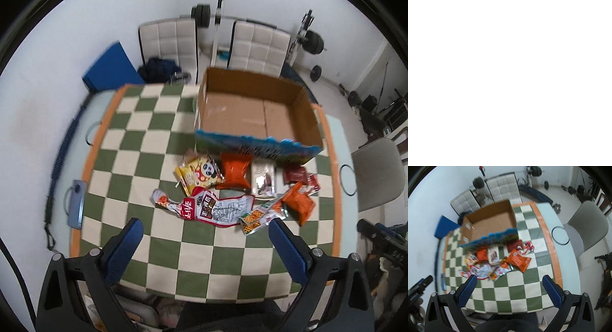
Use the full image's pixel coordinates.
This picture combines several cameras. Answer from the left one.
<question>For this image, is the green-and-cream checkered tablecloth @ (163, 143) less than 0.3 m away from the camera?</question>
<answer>nope</answer>
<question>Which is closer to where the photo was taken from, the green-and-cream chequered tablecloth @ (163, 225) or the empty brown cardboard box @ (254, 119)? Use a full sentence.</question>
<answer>Between the green-and-cream chequered tablecloth @ (163, 225) and the empty brown cardboard box @ (254, 119), the one closer to the camera is the green-and-cream chequered tablecloth.</answer>
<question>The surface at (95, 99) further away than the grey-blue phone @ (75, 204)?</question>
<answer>yep</answer>
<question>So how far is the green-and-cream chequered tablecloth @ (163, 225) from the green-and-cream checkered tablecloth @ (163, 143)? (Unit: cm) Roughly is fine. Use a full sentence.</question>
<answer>distance from the green-and-cream chequered tablecloth @ (163, 225) to the green-and-cream checkered tablecloth @ (163, 143) is roughly 22 cm</answer>
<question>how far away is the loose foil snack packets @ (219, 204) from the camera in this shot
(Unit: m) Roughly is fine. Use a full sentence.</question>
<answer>From where the picture was taken, the loose foil snack packets @ (219, 204) is about 0.37 m away.</answer>
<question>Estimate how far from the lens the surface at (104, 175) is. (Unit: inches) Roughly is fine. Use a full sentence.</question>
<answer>The distance from the camera to the surface at (104, 175) is 16 in.</answer>
